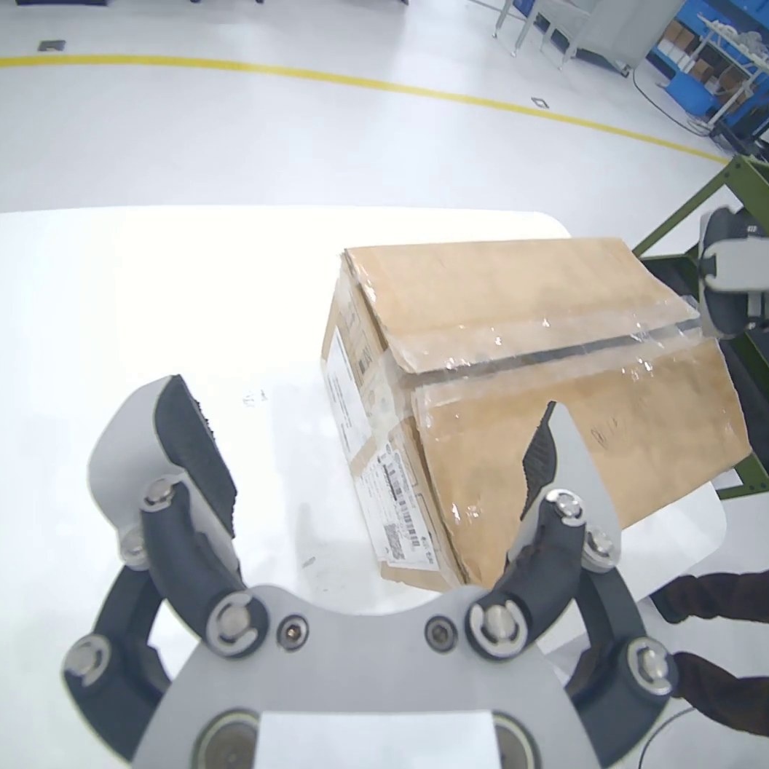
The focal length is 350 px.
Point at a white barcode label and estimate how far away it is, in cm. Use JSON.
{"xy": [400, 535], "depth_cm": 25.3}
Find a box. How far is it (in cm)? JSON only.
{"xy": [448, 351], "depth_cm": 21.8}
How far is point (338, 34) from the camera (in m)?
2.052
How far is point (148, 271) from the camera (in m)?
0.387
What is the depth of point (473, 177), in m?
1.763
